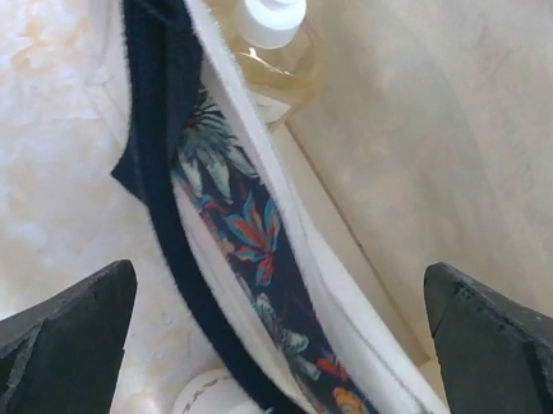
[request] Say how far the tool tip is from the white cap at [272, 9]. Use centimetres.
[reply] 12.8 centimetres.
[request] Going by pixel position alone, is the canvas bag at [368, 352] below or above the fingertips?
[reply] Below.
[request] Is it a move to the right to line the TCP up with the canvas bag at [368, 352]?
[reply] Yes.
